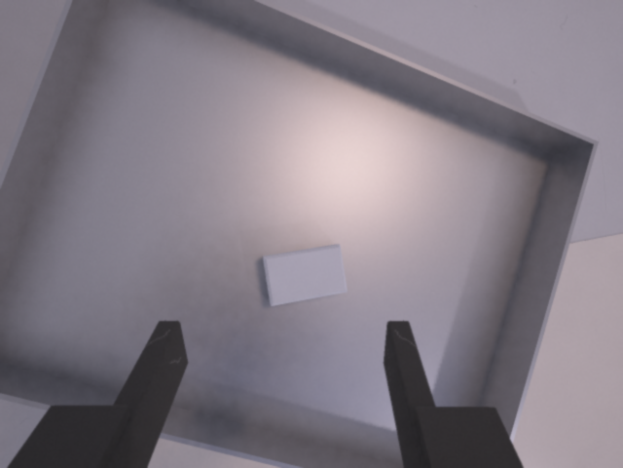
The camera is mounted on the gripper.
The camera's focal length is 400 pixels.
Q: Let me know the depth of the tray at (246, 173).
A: About 24.3 centimeters from the camera.
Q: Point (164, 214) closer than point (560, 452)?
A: yes
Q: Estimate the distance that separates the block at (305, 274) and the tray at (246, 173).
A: I'd say 7.0 centimeters.
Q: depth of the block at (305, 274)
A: 23.2 centimeters.
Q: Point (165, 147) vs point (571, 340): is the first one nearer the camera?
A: yes
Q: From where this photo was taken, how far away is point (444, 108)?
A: Close to 26.2 centimeters.
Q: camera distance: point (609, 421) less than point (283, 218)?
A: no
